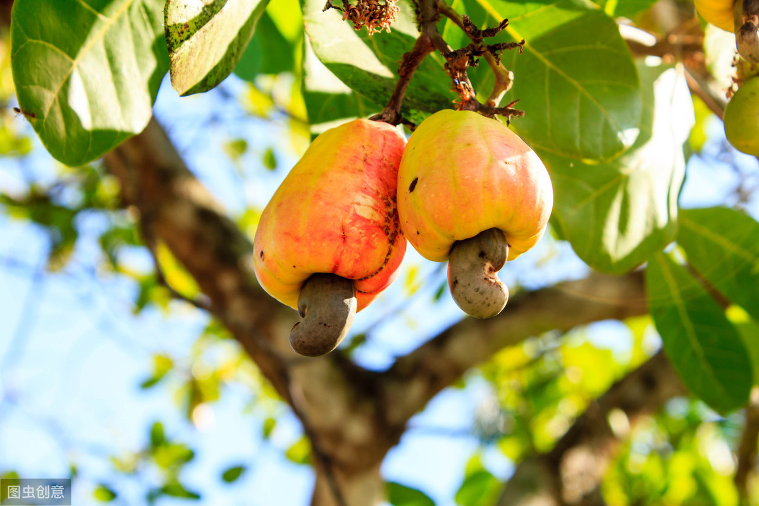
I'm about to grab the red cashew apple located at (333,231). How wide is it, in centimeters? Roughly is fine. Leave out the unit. 5
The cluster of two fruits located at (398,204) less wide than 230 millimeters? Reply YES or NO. YES
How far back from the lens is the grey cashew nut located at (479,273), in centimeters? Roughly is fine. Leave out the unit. 31
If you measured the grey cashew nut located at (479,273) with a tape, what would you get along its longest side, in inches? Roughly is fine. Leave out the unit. 1
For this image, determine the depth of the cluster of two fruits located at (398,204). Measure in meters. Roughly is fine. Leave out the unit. 0.33
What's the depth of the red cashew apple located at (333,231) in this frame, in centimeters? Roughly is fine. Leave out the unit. 32
